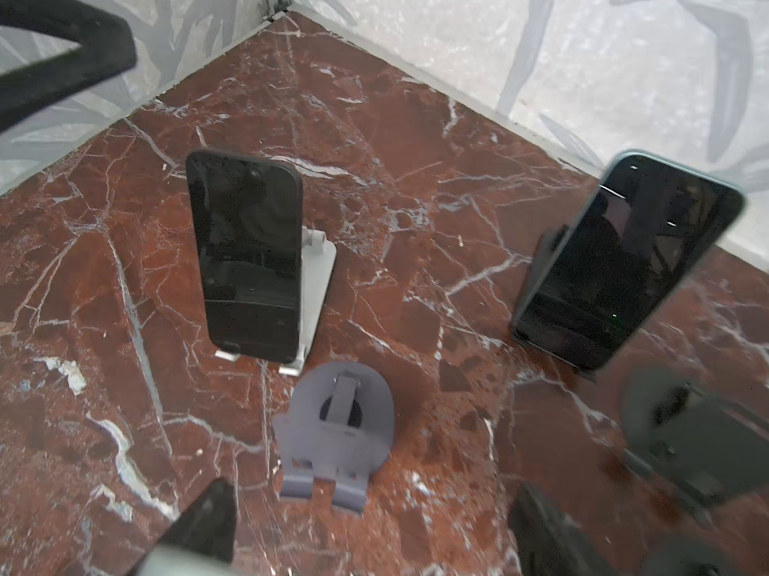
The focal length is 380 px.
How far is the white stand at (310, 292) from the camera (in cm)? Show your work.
Physical size ≈ 12.2 cm
Edges: (296, 375), (321, 231)
Size in pixels = sqrt((321 - 296)^2 + (375 - 231)^2) = 146 px
Distance = focal length * physical size / size in pixels = 380 * 12.2 / 146 = 31.8 cm
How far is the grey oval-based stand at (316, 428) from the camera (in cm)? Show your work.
Physical size ≈ 9.2 cm
Edges: (273, 419), (391, 445)
Size in pixels = sqrt((391 - 273)^2 + (445 - 419)^2) = 121 px
Distance = focal length * physical size / size in pixels = 380 * 9.2 / 121 = 28.9 cm
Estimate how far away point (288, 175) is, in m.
0.215
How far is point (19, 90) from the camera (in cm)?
11.5
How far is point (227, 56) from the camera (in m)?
0.495
